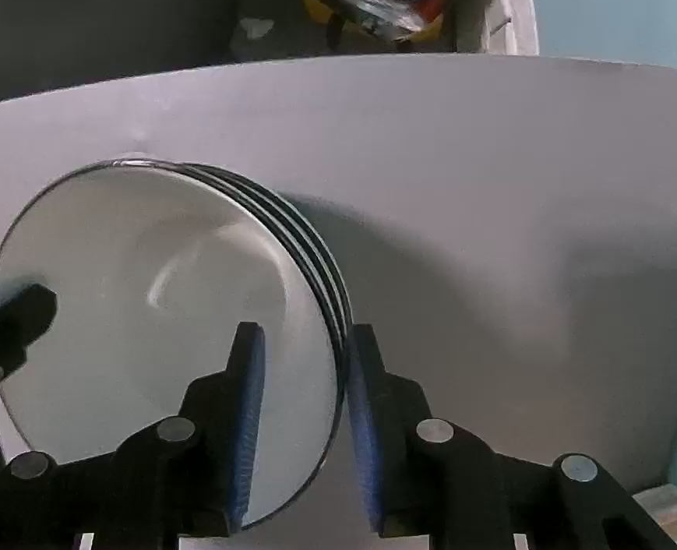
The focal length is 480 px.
[request] Please report the distance between the lens and pixel (153, 305).
[reply] roughly 158 mm
[request] What's the depth to pixel (417, 163)?
[reply] roughly 194 mm
[request] Is pixel (350, 121) or is pixel (477, 394) the farther one from the camera?
[reply] pixel (477, 394)
[request] Distance of pixel (587, 448) from the lens?
[reply] roughly 227 mm
